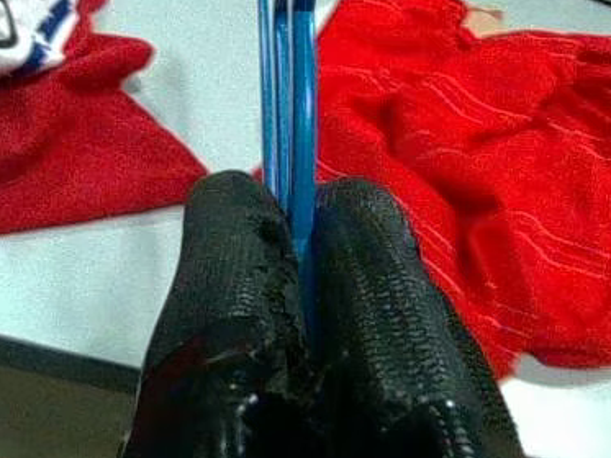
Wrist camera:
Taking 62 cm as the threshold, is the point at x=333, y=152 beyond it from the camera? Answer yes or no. no
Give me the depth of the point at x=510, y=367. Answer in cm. 25.0
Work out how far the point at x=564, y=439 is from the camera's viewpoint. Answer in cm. 26.9
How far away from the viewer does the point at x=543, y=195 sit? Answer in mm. 336
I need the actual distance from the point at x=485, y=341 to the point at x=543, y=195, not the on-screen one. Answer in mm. 121
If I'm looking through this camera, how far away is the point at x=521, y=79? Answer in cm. 38.3
